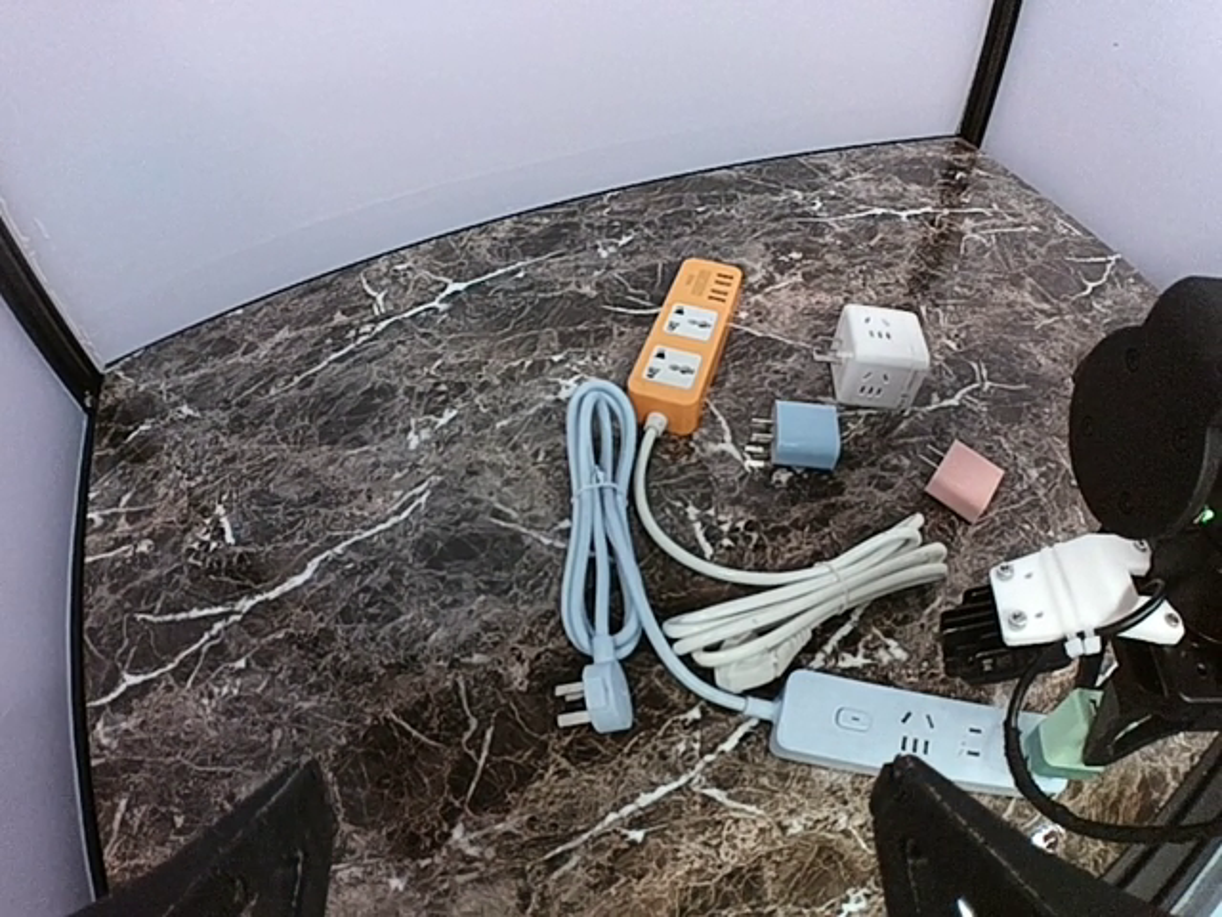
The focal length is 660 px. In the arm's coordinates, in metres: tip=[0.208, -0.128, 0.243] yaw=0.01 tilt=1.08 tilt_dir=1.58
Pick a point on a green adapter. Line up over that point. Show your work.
Green adapter: pixel (1062, 736)
Going straight down, the gripper lands at: (611, 867)
Error right in the picture ~ 0.213 m
Error up in the picture ~ 0.027 m
Picture right, in the arm's axes = (cos(yaw), sin(yaw)) = (cos(0.01), sin(0.01)) = (1.000, 0.010)
Picture up, in the arm's axes = (-sin(yaw), cos(yaw)) = (-0.010, 1.000)
Move = error right * picture right + error up * picture up = 0.213 * (1.000, 0.010) + 0.027 * (-0.010, 1.000) = (0.213, 0.029) m
Target = tip + move = (0.208, -0.128) + (0.213, 0.029) = (0.421, -0.099) m
Distance to move = sqrt(0.213**2 + 0.029**2) = 0.215 m
Lined up before the move (within 0.02 m)? 0.215 >= 0.02, so no
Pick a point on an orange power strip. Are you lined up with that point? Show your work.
Orange power strip: pixel (686, 346)
Going straight down, the gripper lands at: (611, 867)
Error right in the picture ~ 0.058 m
Error up in the picture ~ 0.324 m
Picture right, in the arm's axes = (cos(yaw), sin(yaw)) = (cos(0.01), sin(0.01)) = (1.000, 0.010)
Picture up, in the arm's axes = (-sin(yaw), cos(yaw)) = (-0.010, 1.000)
Move = error right * picture right + error up * picture up = 0.058 * (1.000, 0.010) + 0.324 * (-0.010, 1.000) = (0.055, 0.325) m
Target = tip + move = (0.208, -0.128) + (0.055, 0.325) = (0.263, 0.197) m
Distance to move = sqrt(0.055**2 + 0.325**2) = 0.330 m
Lined up (within 0.02 m)? 0.330 >= 0.02, so no
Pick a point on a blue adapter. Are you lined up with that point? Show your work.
Blue adapter: pixel (804, 434)
Going straight down, the gripper lands at: (611, 867)
Error right in the picture ~ 0.128 m
Error up in the picture ~ 0.248 m
Picture right, in the arm's axes = (cos(yaw), sin(yaw)) = (cos(0.01), sin(0.01)) = (1.000, 0.010)
Picture up, in the arm's axes = (-sin(yaw), cos(yaw)) = (-0.010, 1.000)
Move = error right * picture right + error up * picture up = 0.128 * (1.000, 0.010) + 0.248 * (-0.010, 1.000) = (0.126, 0.249) m
Target = tip + move = (0.208, -0.128) + (0.126, 0.249) = (0.334, 0.121) m
Distance to move = sqrt(0.126**2 + 0.249**2) = 0.279 m
Lined up (within 0.02 m)? 0.279 >= 0.02, so no
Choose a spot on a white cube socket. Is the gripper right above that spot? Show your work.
White cube socket: pixel (881, 358)
Going straight down, the gripper lands at: (611, 867)
Error right in the picture ~ 0.188 m
Error up in the picture ~ 0.291 m
Picture right, in the arm's axes = (cos(yaw), sin(yaw)) = (cos(0.01), sin(0.01)) = (1.000, 0.010)
Picture up, in the arm's axes = (-sin(yaw), cos(yaw)) = (-0.010, 1.000)
Move = error right * picture right + error up * picture up = 0.188 * (1.000, 0.010) + 0.291 * (-0.010, 1.000) = (0.185, 0.293) m
Target = tip + move = (0.208, -0.128) + (0.185, 0.293) = (0.393, 0.165) m
Distance to move = sqrt(0.185**2 + 0.293**2) = 0.347 m
Lined up (within 0.02 m)? 0.347 >= 0.02, so no
